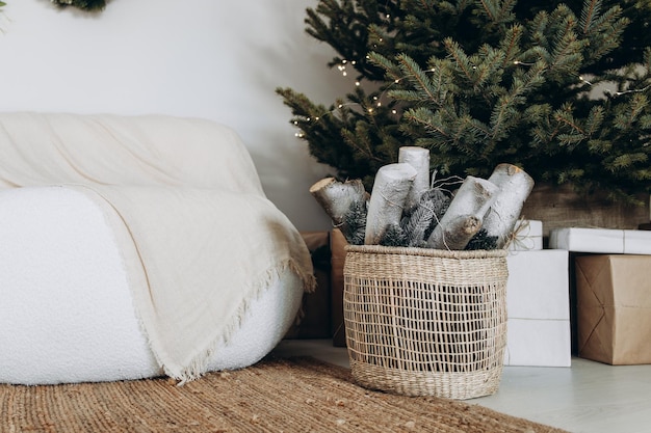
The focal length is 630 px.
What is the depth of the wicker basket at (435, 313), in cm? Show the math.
Edges: (344, 321), (507, 321)
Physical size ≈ 31.0 cm
Apparent size = 507 - 344 = 163 px
Distance from the camera = focal length · physical size / apparent size = 630 · 31.0 / 163 = 119.8 cm
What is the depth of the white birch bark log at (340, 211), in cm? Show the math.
Edges: (318, 181), (362, 243)
Physical size ≈ 16.0 cm
Apparent size = √((362 - 318)² + (243 - 181)²) = 76 px
Distance from the camera = focal length · physical size / apparent size = 630 · 16.0 / 76 = 132.6 cm
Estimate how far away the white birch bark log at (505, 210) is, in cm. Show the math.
Edges: (519, 167), (488, 235)
Physical size ≈ 15.8 cm
Apparent size = √((519 - 488)² + (235 - 167)²) = 75 px
Distance from the camera = focal length · physical size / apparent size = 630 · 15.8 / 75 = 132.7 cm
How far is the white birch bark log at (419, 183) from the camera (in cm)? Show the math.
Edges: (410, 146), (410, 209)
Physical size ≈ 13.0 cm
Apparent size = 209 - 146 = 63 px
Distance from the camera = focal length · physical size / apparent size = 630 · 13.0 / 63 = 130.0 cm
